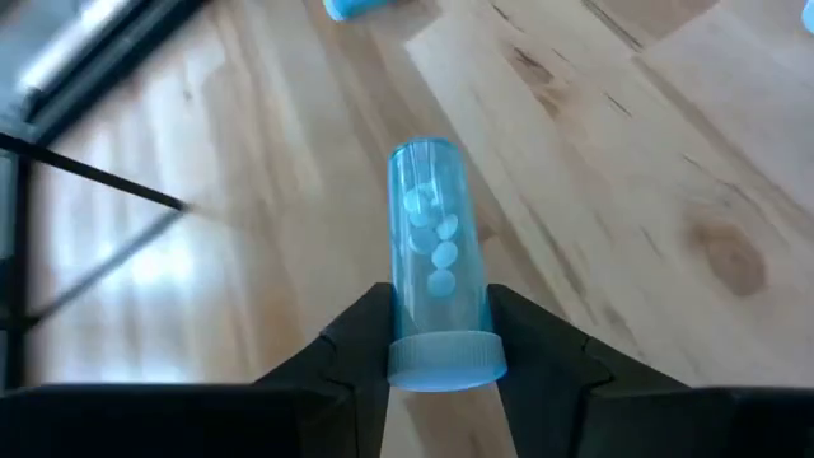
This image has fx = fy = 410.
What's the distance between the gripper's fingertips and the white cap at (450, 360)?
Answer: 3 cm
